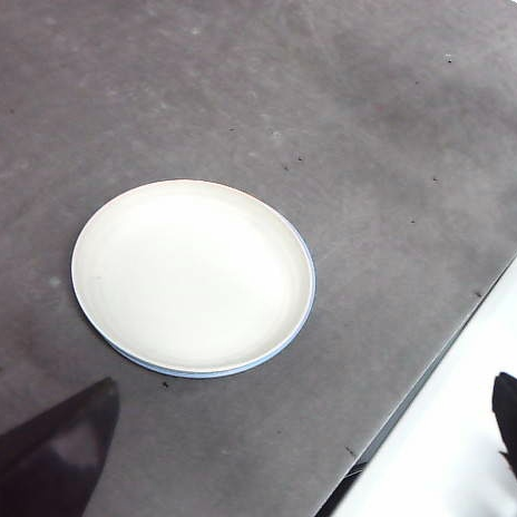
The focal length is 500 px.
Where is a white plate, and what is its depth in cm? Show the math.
Location: (192, 273)
Opposite edges: (70, 268), (314, 290)
Apparent size = √((314 - 70)² + (290 - 268)²) = 245 px
Actual size ≈ 21.3 cm
Depth = focal length × actual size / apparent size = 500 × 21.3 / 245 = 43.5 cm
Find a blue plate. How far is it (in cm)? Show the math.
Location: (212, 373)
Opposite edges: (70, 269), (314, 288)
Apparent size = √((314 - 70)² + (288 - 269)²) = 245 px
Actual size ≈ 21.3 cm
Depth = focal length × actual size / apparent size = 500 × 21.3 / 245 = 43.5 cm
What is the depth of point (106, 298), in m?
0.44
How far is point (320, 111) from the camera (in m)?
0.64
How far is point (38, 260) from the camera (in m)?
0.45
